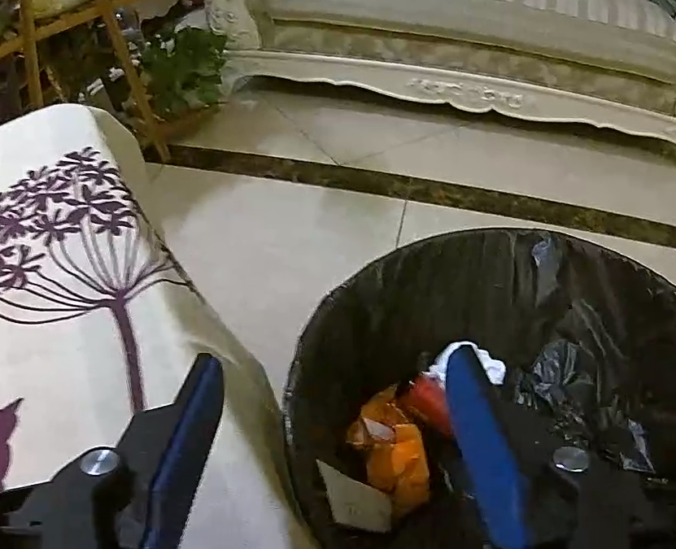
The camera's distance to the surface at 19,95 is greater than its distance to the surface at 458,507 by 82 centimeters.
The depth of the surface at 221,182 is 126 centimeters.
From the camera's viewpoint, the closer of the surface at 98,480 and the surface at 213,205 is the surface at 98,480.
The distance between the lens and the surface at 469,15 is 117 centimeters.
